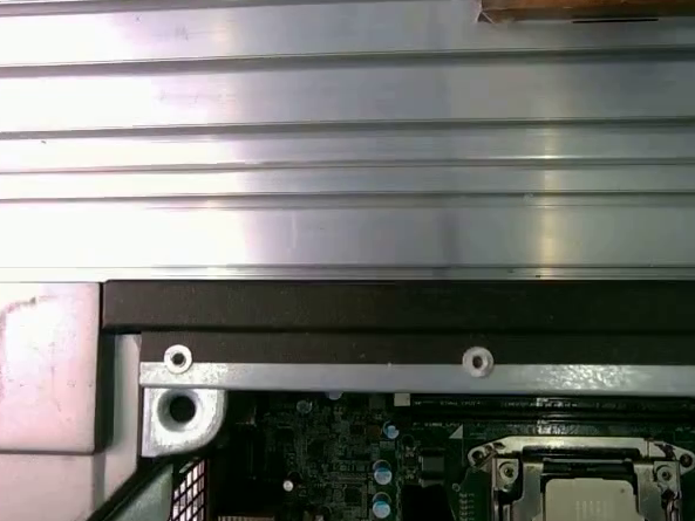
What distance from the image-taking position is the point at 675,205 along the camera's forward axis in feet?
0.84

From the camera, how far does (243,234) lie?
26.3cm

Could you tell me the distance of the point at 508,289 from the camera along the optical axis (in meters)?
0.07

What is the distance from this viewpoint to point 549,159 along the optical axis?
257 mm

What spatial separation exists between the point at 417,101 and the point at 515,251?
0.323 feet

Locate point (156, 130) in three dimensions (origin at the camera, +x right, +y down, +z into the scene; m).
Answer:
(-0.109, -0.074, 0.266)

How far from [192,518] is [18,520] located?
11.0cm

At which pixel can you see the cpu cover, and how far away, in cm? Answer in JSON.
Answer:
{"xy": [573, 457], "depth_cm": 20.9}

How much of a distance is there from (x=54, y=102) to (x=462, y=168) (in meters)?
0.24

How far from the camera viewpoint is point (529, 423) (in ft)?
0.70

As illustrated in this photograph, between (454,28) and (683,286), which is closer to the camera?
(683,286)

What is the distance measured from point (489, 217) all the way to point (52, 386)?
22.6cm

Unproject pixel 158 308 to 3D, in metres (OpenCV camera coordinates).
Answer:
(-0.032, 0.008, 0.077)

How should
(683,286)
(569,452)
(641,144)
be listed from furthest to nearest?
(641,144), (569,452), (683,286)

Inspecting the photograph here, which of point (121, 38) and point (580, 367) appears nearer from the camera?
point (580, 367)

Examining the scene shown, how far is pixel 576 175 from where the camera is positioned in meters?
0.26

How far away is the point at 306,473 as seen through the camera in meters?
0.22

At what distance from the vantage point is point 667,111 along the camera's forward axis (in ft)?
0.84
